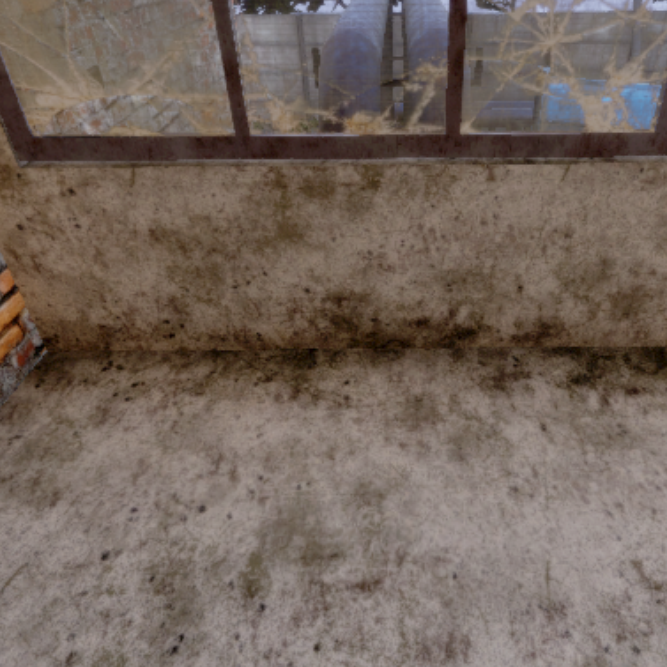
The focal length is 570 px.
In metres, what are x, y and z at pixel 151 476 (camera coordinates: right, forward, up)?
(-0.59, 1.97, -0.48)

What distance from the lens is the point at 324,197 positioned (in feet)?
6.76

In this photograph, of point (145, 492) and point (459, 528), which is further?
point (145, 492)

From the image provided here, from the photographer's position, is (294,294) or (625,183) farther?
(294,294)

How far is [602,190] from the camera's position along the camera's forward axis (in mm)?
1922

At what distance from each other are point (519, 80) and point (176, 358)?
68.7 ft

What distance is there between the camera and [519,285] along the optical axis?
2.18m

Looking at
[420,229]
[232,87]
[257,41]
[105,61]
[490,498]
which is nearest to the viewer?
[490,498]

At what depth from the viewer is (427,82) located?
16.4ft

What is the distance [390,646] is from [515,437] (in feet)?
2.74

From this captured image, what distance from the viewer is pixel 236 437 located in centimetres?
208

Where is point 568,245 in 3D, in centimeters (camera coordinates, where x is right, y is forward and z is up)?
(91, 206, 34)

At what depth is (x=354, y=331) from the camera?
7.86 ft

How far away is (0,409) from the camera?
7.62 feet

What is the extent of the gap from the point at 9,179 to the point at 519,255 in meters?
1.86

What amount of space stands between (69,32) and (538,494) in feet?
9.41

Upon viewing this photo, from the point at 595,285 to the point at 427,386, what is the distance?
30.9 inches

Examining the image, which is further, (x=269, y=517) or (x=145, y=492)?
(x=145, y=492)

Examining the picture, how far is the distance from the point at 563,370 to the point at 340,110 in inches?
145

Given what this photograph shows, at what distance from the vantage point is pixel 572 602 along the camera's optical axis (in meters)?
1.45

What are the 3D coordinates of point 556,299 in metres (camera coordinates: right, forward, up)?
(0.92, 2.20, 0.14)

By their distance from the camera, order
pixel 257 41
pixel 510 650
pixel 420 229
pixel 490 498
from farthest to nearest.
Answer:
pixel 257 41
pixel 420 229
pixel 490 498
pixel 510 650

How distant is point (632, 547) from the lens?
1.55m
